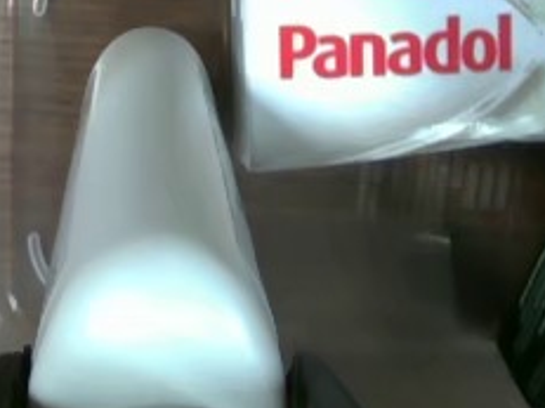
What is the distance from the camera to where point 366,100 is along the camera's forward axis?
15.7cm

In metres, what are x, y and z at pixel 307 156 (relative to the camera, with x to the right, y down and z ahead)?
(0.007, -0.010, 0.162)

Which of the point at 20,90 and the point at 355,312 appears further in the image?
the point at 355,312

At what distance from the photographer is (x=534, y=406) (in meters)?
0.197

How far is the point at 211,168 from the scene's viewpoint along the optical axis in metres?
0.110

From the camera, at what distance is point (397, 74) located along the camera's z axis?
156 mm

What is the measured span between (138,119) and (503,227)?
0.399ft

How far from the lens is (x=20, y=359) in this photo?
89 mm

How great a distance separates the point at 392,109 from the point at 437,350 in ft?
0.275

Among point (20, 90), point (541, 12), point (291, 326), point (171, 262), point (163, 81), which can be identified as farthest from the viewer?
point (291, 326)

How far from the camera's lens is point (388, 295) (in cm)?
21.0

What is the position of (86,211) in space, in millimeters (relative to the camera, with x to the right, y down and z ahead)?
(-24, 1, 96)

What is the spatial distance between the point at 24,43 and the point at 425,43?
93 mm

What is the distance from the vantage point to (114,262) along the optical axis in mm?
85

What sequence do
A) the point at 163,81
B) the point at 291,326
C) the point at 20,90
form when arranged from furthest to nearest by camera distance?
the point at 291,326 → the point at 20,90 → the point at 163,81

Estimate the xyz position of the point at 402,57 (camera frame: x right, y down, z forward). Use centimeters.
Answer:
(2.5, -2.9, 15.5)

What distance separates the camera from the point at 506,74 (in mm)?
160

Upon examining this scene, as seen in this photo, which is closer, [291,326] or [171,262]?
[171,262]

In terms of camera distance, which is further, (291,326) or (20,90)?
(291,326)

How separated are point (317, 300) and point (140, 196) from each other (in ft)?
0.387

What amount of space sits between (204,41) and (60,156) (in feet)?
0.150

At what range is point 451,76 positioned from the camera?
15.8 cm

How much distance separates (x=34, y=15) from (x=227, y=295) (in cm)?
11.7
